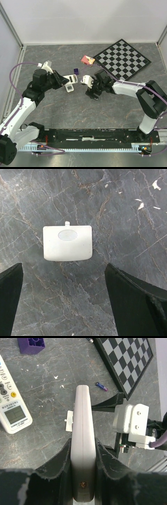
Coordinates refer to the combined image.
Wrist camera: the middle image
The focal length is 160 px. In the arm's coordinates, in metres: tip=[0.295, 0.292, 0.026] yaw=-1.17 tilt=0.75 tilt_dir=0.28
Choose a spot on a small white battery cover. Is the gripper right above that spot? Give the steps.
Small white battery cover: at (68, 242)
Going straight down, the gripper lands at: (62, 262)
Gap right in the image ≈ 0.005 m
Gap up in the image ≈ 0.021 m
Image right, in the arm's axes = (cos(yaw), sin(yaw)) = (cos(-1.17), sin(-1.17)) = (0.390, -0.921)
Image up, in the arm's axes = (-sin(yaw), cos(yaw)) = (0.921, 0.390)
Move = gap right × image right + gap up × image up = 0.005 × (0.390, -0.921) + 0.021 × (0.921, 0.390) = (0.021, 0.004) m
New position = tip + move = (0.295, 0.292) + (0.021, 0.004) = (0.316, 0.296) m
Length of the move = √(0.021² + 0.004²) = 0.021 m
Lined up (within 0.02 m)? 0.021 ≥ 0.02, so no
